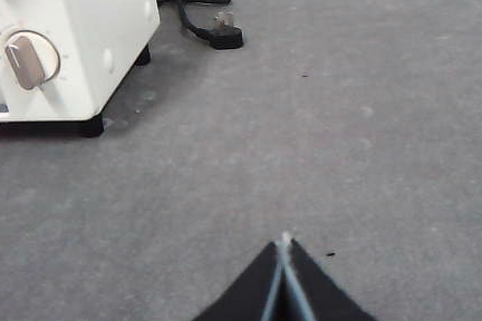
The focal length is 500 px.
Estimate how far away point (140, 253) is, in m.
0.297
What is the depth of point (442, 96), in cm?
45.2
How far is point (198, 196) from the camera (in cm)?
34.2
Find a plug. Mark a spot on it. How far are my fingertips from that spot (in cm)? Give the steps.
Where the fingertips would meet: pixel (286, 252), depth ≈ 13.4 cm
Plug: pixel (227, 37), depth ≈ 55.9 cm
Ahead = object depth - fingertip depth = 55.9 - 13.4 = 42.5 cm
Right of the fingertips ≈ -6.6 cm
Down from the fingertips ≈ -15.8 cm
Distance = √(ahead² + right² + down²) = √(42.5² + (-6.6)² + (-15.8)²) = 45.8 cm
